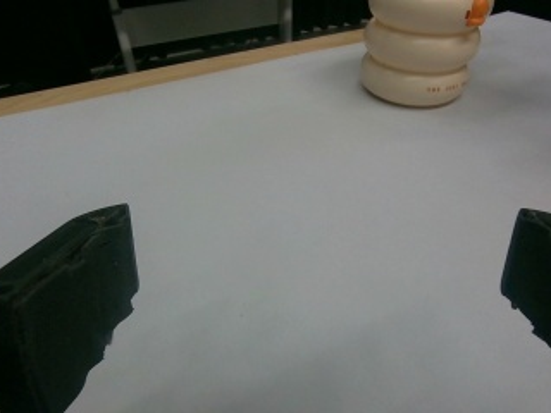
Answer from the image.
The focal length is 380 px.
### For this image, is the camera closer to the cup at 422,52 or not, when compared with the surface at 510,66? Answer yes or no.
yes

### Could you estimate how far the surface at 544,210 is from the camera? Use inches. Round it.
9 in

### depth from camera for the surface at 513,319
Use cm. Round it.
18 cm

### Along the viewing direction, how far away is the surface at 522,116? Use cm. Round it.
33 cm

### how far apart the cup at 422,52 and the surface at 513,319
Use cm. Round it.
22 cm

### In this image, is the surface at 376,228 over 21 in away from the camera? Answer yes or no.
no

